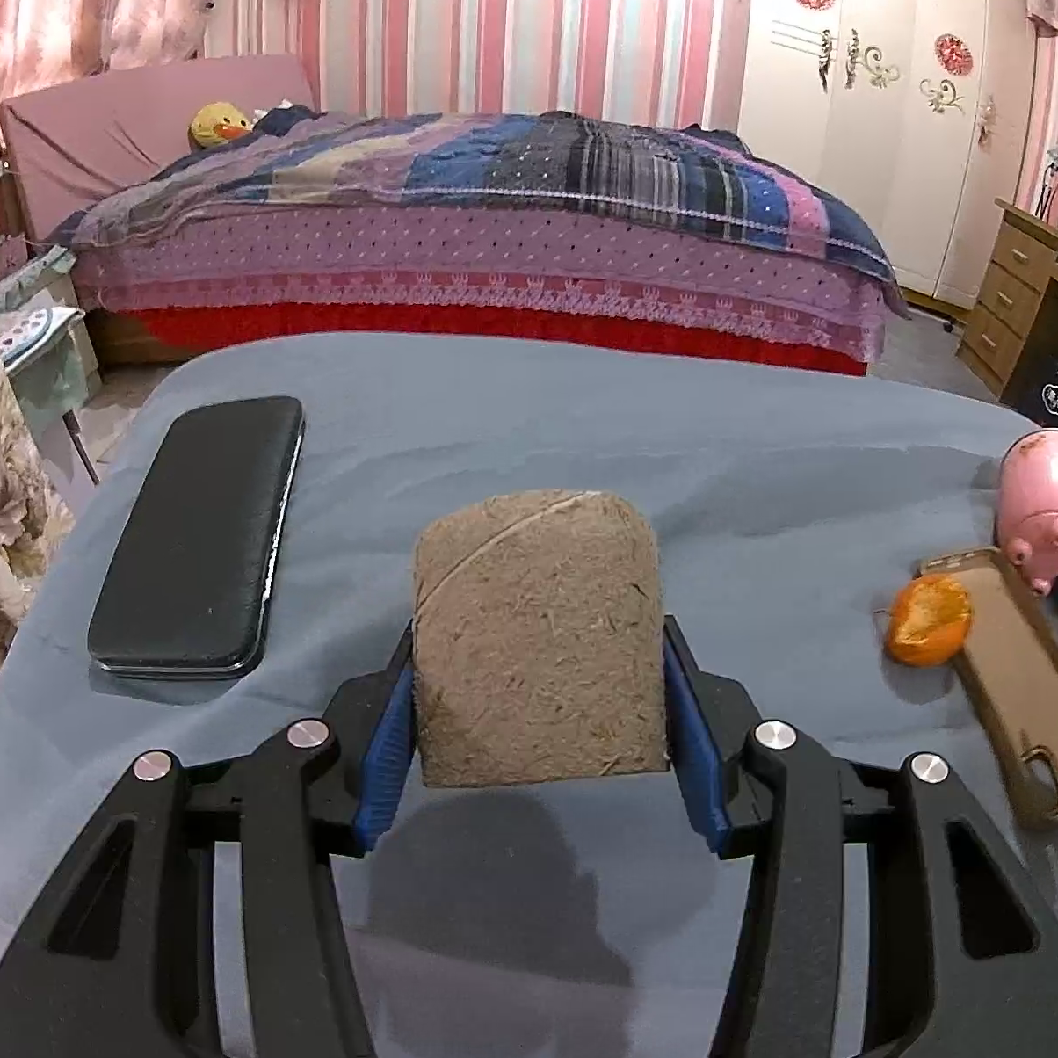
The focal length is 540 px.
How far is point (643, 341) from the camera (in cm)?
105.8
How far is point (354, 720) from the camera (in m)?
0.079
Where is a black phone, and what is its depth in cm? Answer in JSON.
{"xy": [185, 596], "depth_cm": 17.0}
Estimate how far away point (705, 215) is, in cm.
88.1
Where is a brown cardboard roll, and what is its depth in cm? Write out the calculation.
Position in the image: (537, 591)
Opposite edges: (414, 645), (661, 629)
Size in the image = √((661 − 414)² + (645 − 629)²) = 248 px
Real size ≈ 4.7 cm
Distance = focal length × real size ÷ size in the image = 540 × 4.7 ÷ 248 = 10.2 cm
